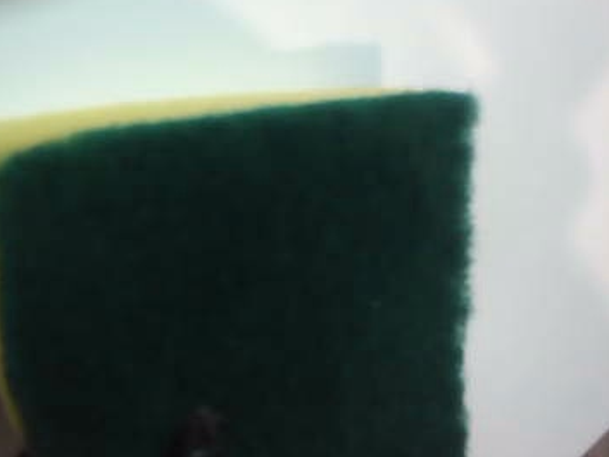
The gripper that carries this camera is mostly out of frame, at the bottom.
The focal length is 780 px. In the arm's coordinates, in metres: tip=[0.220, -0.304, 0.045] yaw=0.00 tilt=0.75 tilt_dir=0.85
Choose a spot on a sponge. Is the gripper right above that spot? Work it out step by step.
Sponge: pixel (240, 257)
Going straight down, the gripper lands at: (126, 445)
Offset right in the picture ≈ 0.013 m
Offset up in the picture ≈ 0.023 m
Picture right, in the arm's axes = (cos(yaw), sin(yaw)) = (cos(0.00), sin(0.00)) = (1.000, 0.000)
Picture up, in the arm's axes = (-sin(yaw), cos(yaw)) = (0.000, 1.000)
Move = offset right × picture right + offset up × picture up = 0.013 × (1.000, 0.000) + 0.023 × (0.000, 1.000) = (0.013, 0.023) m
Target = tip + move = (0.220, -0.304) + (0.013, 0.023) = (0.233, -0.281) m
Length of the move = √(0.013² + 0.023²) = 0.026 m
Lined up (within 0.02 m)? 0.026 ≥ 0.02, so no
